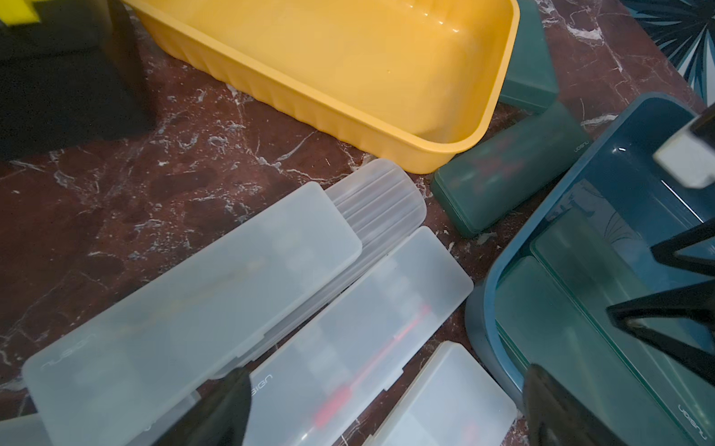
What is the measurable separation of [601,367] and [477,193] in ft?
0.56

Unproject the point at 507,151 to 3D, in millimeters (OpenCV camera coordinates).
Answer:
(161, -72, 304)

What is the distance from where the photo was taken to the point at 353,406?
8.80 inches

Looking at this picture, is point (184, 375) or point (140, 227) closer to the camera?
point (184, 375)

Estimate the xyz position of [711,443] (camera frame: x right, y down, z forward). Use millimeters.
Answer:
(282, 164, 223)

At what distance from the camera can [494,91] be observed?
0.870ft

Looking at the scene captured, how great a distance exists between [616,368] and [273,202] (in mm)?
323

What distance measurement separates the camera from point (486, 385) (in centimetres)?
23.2

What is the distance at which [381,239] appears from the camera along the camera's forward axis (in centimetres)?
26.9

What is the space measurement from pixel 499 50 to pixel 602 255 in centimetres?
21.9

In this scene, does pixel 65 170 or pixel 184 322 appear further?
pixel 65 170

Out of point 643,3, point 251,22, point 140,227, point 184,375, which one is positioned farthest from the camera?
point 643,3

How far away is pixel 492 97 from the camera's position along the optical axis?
0.26 metres

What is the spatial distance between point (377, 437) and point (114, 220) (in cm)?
26.0

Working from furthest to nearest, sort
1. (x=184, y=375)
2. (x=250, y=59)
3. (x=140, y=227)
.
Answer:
(x=140, y=227) → (x=250, y=59) → (x=184, y=375)

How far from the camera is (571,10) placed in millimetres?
438

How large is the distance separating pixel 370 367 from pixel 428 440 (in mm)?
61

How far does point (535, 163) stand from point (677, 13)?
46.6 centimetres

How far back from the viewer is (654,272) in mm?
303

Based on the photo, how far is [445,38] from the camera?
369 millimetres

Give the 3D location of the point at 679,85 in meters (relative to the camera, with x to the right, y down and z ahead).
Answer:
(0.501, -0.200, 0.413)

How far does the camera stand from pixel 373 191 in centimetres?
28.1

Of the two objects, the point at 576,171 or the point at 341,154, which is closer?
the point at 576,171
